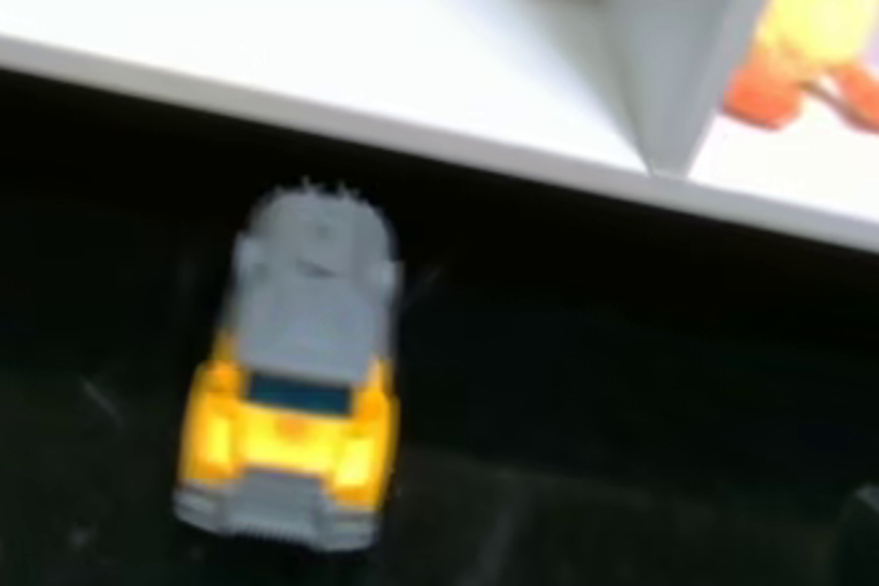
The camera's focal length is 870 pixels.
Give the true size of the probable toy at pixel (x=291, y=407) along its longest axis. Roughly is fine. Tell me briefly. 11 centimetres or so.
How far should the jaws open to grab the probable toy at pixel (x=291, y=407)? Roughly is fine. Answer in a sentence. I'd estimate 5 centimetres.
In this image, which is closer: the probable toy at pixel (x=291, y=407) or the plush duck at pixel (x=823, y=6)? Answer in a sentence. It looks like the probable toy is nearer.
